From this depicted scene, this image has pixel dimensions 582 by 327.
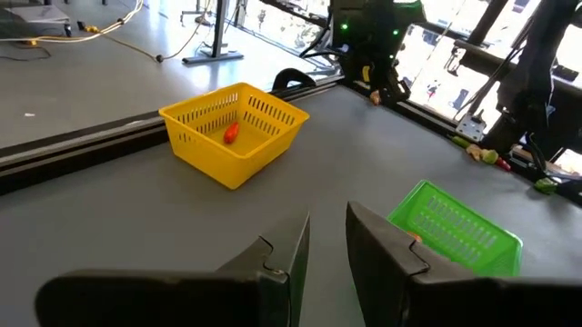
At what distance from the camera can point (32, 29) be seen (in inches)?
93.19

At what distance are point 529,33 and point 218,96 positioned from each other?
546mm

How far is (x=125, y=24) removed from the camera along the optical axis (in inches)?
123.53

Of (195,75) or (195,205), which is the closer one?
(195,205)

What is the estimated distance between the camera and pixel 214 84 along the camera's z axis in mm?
2579

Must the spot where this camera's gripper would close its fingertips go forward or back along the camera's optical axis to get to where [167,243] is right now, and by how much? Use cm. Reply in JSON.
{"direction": "forward", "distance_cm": 14.3}

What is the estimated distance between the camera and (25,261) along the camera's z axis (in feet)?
0.690

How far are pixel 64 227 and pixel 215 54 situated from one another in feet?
10.276

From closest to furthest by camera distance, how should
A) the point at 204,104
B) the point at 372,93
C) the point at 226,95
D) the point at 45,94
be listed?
1. the point at 204,104
2. the point at 226,95
3. the point at 372,93
4. the point at 45,94

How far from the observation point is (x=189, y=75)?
2.576 metres

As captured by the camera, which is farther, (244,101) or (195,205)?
(244,101)

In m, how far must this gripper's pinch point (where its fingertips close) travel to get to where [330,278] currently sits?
0.181

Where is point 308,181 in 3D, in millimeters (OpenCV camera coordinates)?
(19, 19, 377)

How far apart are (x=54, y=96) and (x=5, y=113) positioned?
11.13 inches

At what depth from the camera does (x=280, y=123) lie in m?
0.411

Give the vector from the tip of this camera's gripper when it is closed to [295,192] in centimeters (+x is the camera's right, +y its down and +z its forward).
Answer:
(-0.9, 1.1, 24.2)

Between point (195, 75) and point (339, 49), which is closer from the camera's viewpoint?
point (339, 49)

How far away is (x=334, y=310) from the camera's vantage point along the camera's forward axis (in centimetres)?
24.5

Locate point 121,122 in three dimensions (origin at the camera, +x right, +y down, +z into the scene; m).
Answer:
(-1.065, -0.275, 1.804)

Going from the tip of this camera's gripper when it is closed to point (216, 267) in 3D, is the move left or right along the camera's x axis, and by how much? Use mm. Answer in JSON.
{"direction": "left", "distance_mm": 75}

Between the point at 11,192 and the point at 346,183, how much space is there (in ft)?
1.132

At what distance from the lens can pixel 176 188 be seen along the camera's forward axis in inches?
12.03

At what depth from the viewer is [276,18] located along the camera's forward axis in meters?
3.395

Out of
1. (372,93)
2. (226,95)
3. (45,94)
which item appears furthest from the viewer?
(45,94)

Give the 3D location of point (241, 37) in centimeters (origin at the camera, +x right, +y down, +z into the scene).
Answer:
(-65.7, -161.7, 367.1)

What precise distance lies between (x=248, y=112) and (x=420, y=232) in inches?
10.97

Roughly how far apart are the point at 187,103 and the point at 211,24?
143.02 inches
